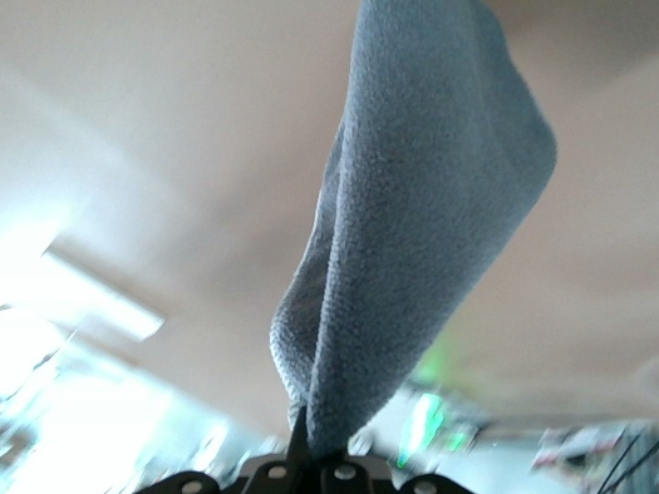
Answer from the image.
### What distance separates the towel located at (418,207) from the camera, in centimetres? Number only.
15.5

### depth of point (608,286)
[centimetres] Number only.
49.9

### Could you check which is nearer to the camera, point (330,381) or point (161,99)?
point (330,381)

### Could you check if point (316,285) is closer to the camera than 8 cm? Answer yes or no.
No

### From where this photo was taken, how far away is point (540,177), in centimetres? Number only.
17.7

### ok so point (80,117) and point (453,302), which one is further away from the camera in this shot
point (80,117)

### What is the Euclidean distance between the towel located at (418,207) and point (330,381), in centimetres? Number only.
6.1

